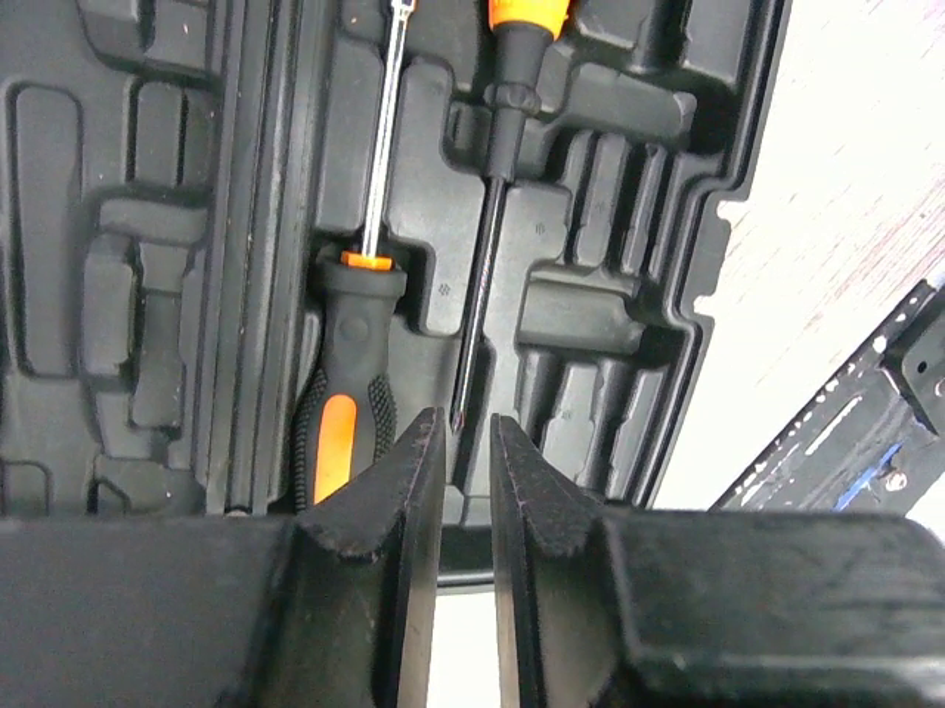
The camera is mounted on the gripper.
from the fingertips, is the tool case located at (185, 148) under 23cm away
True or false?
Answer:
True
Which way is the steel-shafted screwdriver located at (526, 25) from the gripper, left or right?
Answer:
Right
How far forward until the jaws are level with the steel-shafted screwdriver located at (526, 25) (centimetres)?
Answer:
9.4cm
